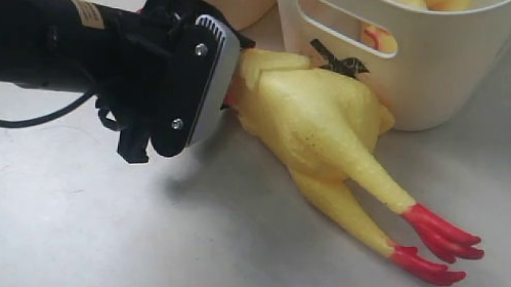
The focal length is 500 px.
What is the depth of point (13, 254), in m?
0.441
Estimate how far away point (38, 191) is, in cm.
46.2
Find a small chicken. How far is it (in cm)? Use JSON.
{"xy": [322, 121], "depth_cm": 33.4}
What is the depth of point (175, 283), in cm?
40.0
